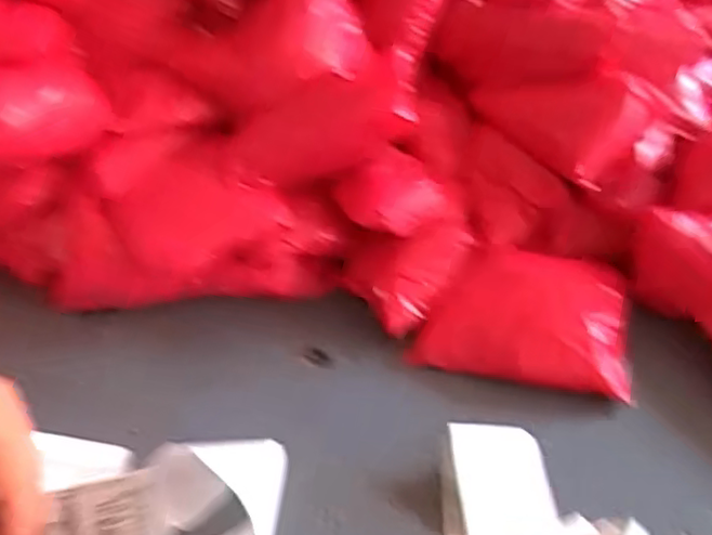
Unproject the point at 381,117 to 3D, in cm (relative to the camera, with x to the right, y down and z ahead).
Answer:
(2.7, -16.1, 76.3)

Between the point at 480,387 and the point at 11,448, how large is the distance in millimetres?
511

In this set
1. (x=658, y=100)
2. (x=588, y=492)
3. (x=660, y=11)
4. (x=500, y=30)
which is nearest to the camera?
(x=588, y=492)

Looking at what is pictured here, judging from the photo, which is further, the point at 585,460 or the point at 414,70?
the point at 414,70

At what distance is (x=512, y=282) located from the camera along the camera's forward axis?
29.78 inches

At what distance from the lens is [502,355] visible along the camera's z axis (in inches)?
28.53

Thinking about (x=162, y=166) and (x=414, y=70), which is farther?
(x=414, y=70)

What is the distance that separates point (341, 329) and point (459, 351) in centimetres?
13.4

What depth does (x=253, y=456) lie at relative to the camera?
631 millimetres

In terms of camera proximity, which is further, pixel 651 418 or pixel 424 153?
pixel 424 153

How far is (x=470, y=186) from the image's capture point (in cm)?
80.6

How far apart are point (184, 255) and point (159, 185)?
0.274 feet

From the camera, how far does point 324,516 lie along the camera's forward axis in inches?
24.35

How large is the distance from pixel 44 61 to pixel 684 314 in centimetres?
73.6

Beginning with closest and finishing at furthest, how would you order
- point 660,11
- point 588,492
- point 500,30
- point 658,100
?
point 588,492
point 658,100
point 500,30
point 660,11

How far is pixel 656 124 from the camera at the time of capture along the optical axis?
0.792 metres

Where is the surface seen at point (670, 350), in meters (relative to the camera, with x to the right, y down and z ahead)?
(0.325, 0.086, 0.735)

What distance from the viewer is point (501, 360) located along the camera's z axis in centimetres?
72.5

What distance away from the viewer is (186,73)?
813mm

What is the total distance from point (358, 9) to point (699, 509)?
0.640 metres

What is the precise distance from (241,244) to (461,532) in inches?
15.21

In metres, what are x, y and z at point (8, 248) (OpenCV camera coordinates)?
(-0.424, -0.023, 0.866)

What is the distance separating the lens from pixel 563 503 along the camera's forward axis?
0.641m
